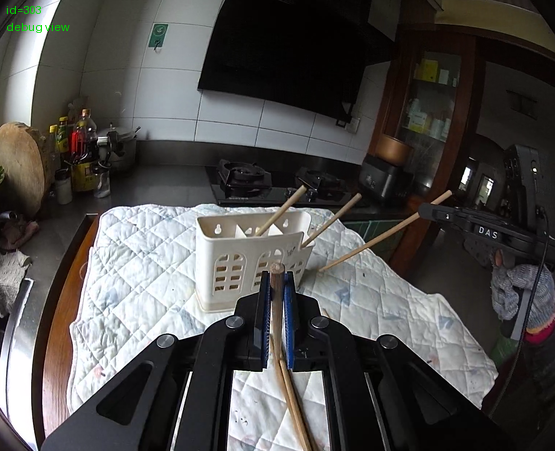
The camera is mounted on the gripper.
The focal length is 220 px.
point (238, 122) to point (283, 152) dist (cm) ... 31
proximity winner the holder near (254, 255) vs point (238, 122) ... holder near (254, 255)
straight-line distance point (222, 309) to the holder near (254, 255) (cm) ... 11
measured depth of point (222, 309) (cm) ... 34
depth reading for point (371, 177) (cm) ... 117
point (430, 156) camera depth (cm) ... 111
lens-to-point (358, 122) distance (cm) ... 132
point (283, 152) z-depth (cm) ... 122
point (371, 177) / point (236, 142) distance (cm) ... 77
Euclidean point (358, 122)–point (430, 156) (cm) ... 53
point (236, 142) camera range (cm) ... 110
